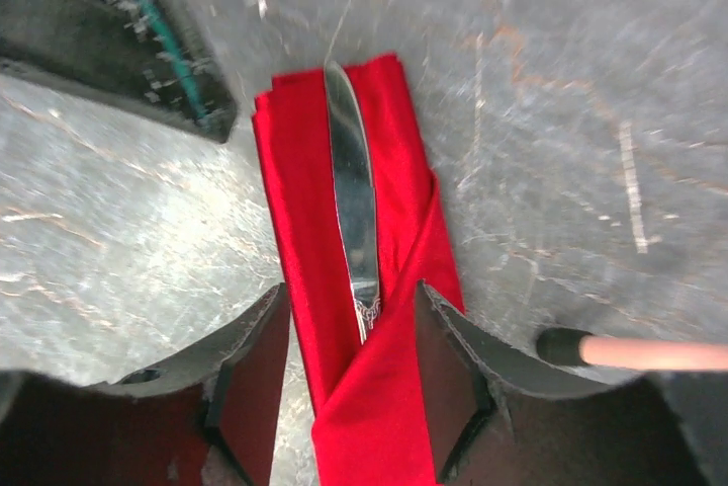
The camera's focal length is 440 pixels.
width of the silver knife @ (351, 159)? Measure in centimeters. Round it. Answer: 2 cm.
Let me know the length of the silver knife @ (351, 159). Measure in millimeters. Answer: 137 mm.
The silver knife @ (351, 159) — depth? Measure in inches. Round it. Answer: 9 in.
